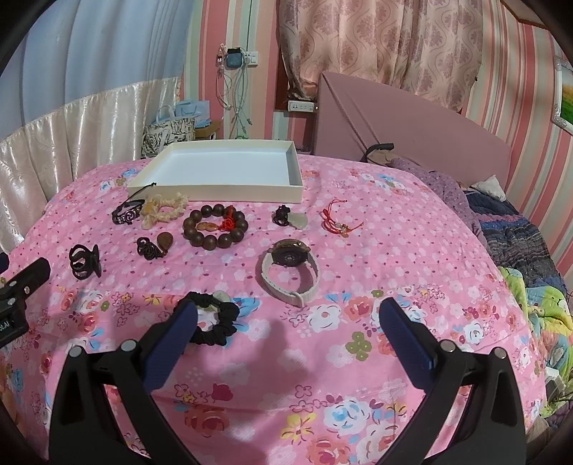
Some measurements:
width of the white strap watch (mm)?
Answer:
70 millimetres
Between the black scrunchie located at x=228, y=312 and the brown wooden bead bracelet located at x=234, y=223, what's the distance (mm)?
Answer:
146 millimetres
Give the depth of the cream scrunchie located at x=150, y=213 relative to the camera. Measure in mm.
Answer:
292 millimetres
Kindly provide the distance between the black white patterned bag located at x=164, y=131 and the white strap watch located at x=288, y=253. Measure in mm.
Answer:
829 millimetres
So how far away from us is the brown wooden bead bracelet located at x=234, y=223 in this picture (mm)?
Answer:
308 millimetres
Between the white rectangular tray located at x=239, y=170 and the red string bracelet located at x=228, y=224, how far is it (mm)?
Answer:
193 millimetres
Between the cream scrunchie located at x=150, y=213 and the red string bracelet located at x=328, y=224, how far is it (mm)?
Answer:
276 millimetres
